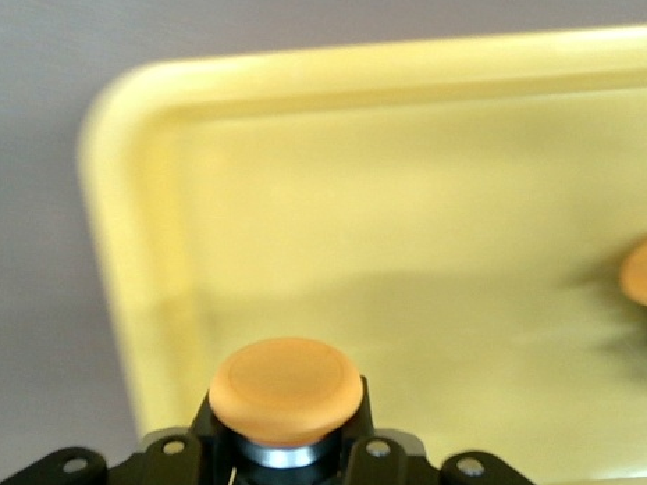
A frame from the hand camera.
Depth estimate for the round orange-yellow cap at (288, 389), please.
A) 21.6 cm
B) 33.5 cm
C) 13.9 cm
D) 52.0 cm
C
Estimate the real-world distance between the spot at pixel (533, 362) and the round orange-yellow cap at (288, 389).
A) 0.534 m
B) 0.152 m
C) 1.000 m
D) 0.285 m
B
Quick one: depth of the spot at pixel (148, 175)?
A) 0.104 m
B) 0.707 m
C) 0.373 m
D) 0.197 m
D
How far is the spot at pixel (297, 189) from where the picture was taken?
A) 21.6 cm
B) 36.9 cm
A
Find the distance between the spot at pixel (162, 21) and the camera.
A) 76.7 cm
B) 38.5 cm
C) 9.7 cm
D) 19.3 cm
D
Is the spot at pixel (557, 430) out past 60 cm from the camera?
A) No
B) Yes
A
